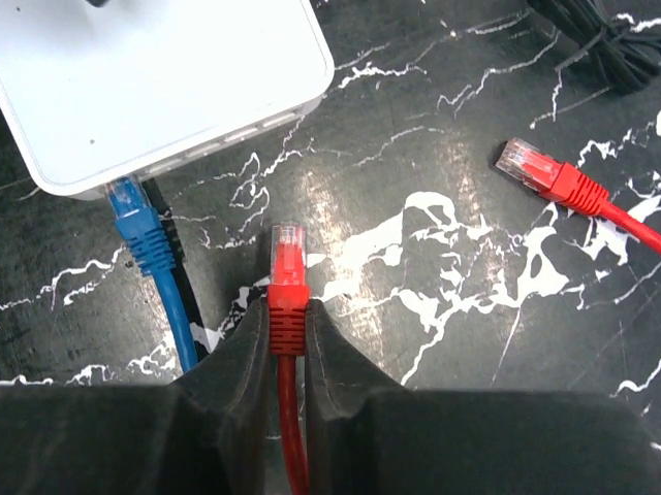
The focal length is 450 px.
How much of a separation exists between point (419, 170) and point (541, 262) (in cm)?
6.2

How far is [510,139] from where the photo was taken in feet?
0.598

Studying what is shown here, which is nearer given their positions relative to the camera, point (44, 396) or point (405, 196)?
point (44, 396)

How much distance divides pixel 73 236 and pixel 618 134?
0.216 metres

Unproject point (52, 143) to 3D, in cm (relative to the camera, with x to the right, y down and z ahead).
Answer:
(-8.6, -3.2, 13.2)

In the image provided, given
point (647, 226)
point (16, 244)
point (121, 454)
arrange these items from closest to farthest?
point (121, 454) → point (16, 244) → point (647, 226)

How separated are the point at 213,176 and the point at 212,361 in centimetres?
9.0

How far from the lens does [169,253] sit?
0.149 m

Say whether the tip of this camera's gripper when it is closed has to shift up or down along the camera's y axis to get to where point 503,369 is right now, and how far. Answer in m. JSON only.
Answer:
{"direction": "down", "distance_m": 0.030}

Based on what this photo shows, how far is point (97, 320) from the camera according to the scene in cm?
15.7

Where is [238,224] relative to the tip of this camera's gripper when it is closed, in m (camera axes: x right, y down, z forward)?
(-0.014, -0.028, 0.017)

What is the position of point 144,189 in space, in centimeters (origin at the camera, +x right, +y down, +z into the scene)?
(-6.4, -2.0, 14.9)

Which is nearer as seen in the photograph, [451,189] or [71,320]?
[71,320]

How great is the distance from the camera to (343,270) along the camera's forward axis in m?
0.172

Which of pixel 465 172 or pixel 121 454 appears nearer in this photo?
pixel 121 454

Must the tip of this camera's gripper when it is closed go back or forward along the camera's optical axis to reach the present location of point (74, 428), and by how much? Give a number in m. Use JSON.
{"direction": "back", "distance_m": 0.117}

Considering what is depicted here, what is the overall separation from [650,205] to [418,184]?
0.099 meters

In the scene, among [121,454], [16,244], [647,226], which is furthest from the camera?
[647,226]

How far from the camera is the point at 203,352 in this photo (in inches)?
6.45

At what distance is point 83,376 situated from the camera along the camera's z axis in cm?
15.7

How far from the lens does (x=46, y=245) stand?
153 mm

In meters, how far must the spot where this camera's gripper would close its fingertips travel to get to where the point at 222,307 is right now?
0.027

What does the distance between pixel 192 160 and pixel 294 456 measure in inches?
4.12

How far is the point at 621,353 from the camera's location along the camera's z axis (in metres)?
0.194

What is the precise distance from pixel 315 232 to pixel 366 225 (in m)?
0.020

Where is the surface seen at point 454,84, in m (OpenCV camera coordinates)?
(0.048, -0.063, 0.178)

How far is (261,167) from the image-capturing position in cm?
16.6
